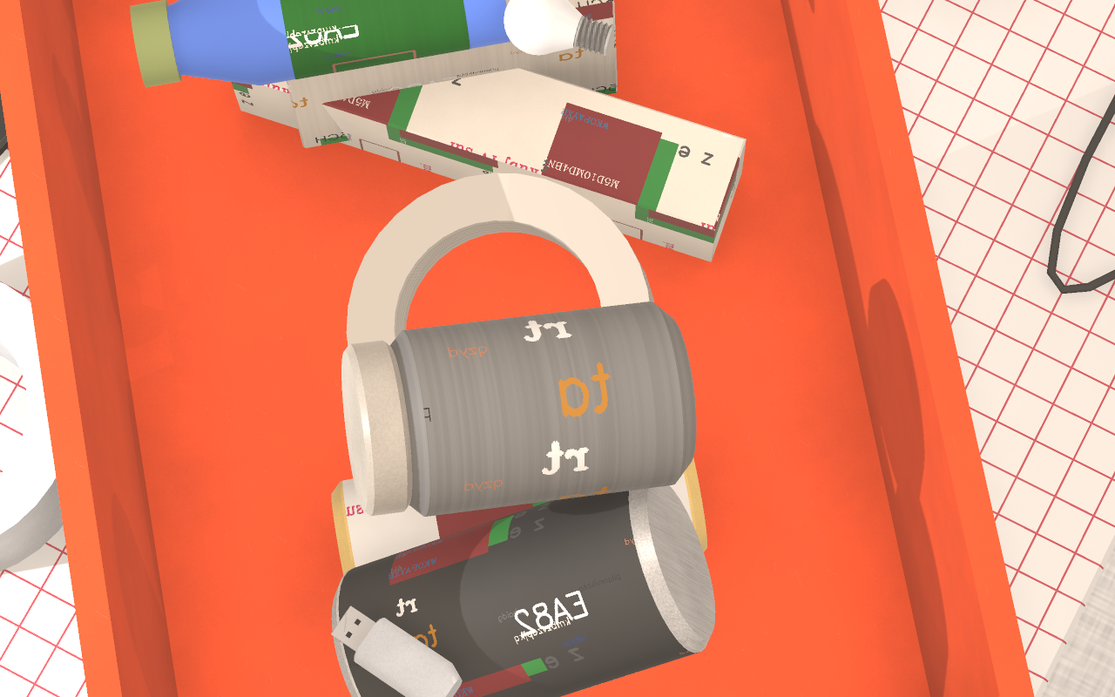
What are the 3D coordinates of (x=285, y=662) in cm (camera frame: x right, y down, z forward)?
(-10.3, 11.9, 117.9)

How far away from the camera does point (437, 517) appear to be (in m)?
1.14

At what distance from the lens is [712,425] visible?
120.0 centimetres

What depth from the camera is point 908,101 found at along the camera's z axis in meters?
1.24

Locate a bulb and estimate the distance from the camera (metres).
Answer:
(554, 28), 1.105 metres

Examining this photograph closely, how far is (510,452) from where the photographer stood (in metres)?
1.02

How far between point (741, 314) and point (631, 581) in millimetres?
189

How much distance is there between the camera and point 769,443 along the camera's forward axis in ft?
3.93

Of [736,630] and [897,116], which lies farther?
[736,630]

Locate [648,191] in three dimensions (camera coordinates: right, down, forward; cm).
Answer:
(3.4, -5.9, 118.0)

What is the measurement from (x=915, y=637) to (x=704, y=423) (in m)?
0.12

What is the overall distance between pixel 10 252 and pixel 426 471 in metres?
0.28

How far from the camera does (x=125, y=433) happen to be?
1.16m

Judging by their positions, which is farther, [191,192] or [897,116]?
[191,192]

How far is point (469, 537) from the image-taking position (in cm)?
109.0

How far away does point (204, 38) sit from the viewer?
1.12 metres

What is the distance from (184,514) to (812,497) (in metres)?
0.24

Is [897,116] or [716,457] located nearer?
[897,116]

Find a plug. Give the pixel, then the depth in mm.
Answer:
(396, 657), 1067 mm
